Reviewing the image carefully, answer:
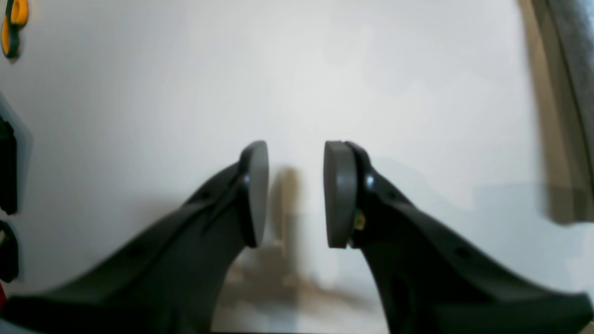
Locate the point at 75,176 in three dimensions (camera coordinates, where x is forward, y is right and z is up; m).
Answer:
(0.288, -0.262, -0.007)

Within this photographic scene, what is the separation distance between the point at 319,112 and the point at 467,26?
0.092 meters

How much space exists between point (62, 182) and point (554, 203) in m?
0.453

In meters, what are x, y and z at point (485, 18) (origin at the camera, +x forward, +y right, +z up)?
(0.126, 0.093, 0.077)

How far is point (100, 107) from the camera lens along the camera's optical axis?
24.9 cm

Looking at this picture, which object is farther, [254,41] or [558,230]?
[254,41]

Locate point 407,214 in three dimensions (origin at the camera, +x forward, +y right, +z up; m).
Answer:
(0.073, 0.031, -0.013)

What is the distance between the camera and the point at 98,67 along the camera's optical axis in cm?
23.9

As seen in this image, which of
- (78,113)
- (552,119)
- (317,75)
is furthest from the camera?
(78,113)

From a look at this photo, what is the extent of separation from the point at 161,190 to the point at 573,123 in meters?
0.297

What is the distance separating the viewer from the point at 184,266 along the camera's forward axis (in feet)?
0.213

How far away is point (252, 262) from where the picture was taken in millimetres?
215

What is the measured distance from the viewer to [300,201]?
0.188m

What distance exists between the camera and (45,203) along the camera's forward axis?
0.323 meters

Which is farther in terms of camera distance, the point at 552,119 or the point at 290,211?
the point at 290,211

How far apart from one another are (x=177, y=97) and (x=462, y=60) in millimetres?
207

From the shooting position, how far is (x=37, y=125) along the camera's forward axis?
298 mm

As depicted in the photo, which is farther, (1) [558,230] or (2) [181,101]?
(2) [181,101]

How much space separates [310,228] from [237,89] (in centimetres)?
11.9

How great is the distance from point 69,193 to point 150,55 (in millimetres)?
213

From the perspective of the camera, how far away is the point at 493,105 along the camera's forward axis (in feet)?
0.429

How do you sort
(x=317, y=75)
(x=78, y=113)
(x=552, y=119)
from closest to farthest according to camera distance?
(x=552, y=119), (x=317, y=75), (x=78, y=113)

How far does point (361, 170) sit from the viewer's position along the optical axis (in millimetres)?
93
